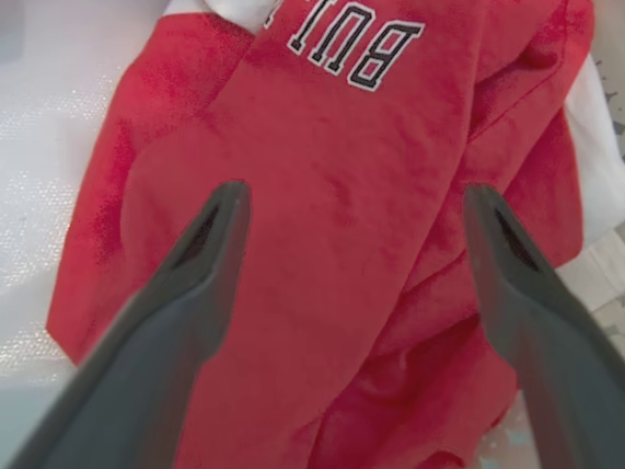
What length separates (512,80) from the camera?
0.159 metres

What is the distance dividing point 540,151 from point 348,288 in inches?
2.89

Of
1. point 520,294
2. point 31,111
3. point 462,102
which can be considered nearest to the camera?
point 520,294

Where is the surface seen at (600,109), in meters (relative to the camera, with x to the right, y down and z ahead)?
(0.094, -0.041, 0.166)

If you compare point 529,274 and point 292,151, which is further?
point 292,151

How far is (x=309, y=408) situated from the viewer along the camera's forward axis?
0.529 ft

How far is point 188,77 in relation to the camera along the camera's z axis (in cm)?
17.1

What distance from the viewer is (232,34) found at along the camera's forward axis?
0.171 meters

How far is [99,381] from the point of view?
72mm

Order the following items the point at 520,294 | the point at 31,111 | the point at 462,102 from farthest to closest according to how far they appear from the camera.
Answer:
the point at 31,111 > the point at 462,102 > the point at 520,294

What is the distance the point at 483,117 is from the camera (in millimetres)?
158

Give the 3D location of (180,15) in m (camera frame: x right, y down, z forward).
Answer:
(-0.043, -0.071, 0.172)

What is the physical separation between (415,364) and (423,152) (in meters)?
0.070

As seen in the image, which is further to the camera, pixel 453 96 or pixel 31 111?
pixel 31 111

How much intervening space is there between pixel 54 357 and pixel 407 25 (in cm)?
16.5

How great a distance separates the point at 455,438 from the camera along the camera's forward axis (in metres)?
0.159

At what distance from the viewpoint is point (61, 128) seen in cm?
19.9

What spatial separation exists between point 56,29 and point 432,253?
15.4 centimetres

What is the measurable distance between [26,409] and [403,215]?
148 millimetres

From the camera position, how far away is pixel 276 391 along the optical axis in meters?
0.162

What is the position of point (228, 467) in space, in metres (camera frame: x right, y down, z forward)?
(-0.026, 0.072, 0.168)

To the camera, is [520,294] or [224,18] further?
[224,18]
